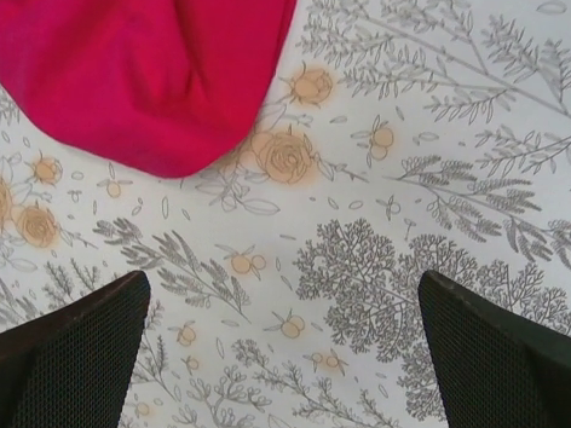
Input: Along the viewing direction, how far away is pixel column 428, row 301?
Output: 13.9 cm.
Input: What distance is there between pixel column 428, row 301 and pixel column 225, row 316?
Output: 16.9 cm.
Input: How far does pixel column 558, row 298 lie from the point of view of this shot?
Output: 23.6 cm.
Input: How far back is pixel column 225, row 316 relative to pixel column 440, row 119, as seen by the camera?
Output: 5.3 cm.
